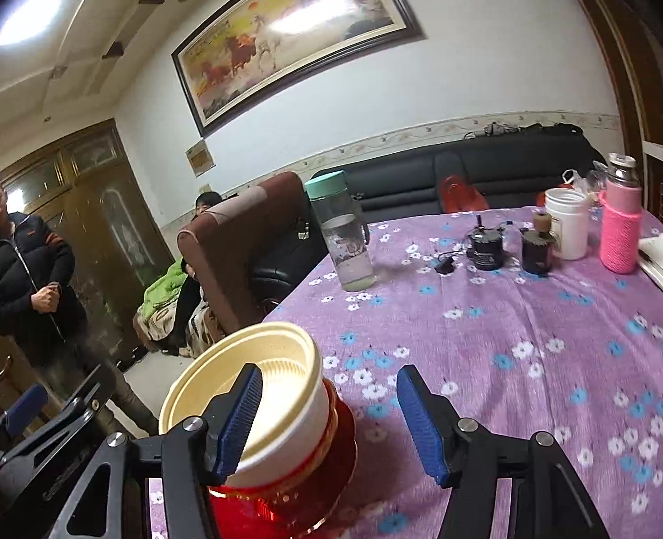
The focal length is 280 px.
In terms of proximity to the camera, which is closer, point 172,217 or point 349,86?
point 349,86

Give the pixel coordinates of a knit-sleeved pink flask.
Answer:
(621, 227)

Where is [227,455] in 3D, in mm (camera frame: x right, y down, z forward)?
(-31, 55, 65)

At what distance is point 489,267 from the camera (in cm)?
41.6

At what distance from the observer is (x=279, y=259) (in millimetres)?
1485

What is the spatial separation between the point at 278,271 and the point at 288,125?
1122 millimetres

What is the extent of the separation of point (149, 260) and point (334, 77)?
2744 millimetres

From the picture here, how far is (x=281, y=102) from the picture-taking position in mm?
1719

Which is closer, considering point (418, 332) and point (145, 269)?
point (418, 332)

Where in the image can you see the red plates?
(287,505)

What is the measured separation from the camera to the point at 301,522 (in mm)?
148

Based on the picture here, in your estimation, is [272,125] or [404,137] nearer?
[404,137]

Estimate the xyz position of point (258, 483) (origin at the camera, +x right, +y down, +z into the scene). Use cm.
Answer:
(-5.0, 14.4, 14.4)

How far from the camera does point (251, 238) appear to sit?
1.51 m

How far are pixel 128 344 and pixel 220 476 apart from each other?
10.702 ft

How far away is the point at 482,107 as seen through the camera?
126.6 cm

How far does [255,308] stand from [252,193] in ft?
2.21

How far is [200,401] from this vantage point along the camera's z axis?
214 mm

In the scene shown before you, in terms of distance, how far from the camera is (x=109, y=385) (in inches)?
4.67
